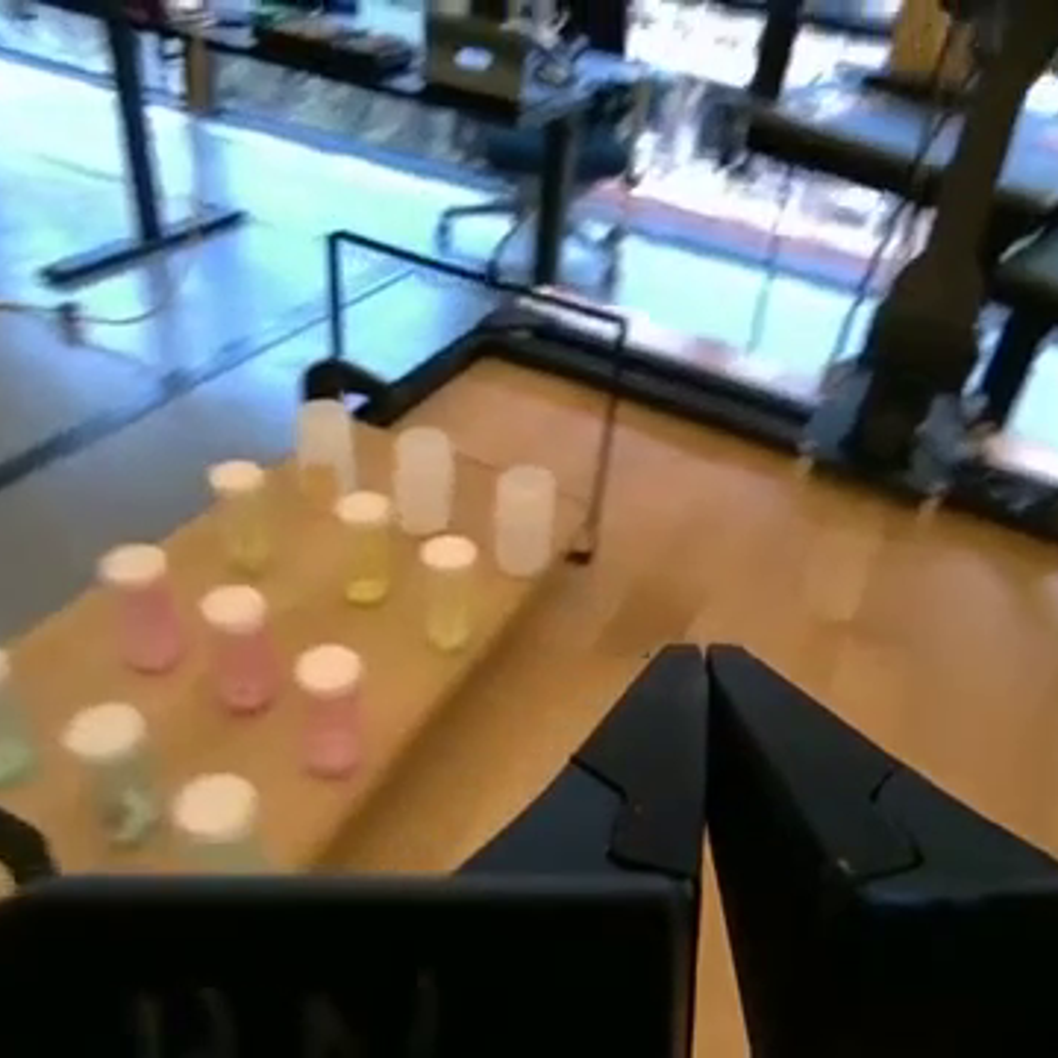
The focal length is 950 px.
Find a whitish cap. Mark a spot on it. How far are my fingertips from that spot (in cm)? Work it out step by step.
Where the fingertips would meet: at (699, 704), depth ≈ 11.0 cm
Whitish cap: at (104, 736), depth ≈ 35.7 cm
Forward = object depth - fingertip depth = 35.7 - 11.0 = 24.7 cm
Right of the fingertips ≈ -20.2 cm
Down from the fingertips ≈ 5.6 cm
Total distance = √(forward² + right² + down²) = √(24.7² + (-20.2)² + 5.6²) = 32.4 cm
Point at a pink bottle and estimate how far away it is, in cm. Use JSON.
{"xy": [136, 583], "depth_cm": 42.9}
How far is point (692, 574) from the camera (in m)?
0.664
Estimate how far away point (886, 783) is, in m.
0.072
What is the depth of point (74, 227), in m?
3.005
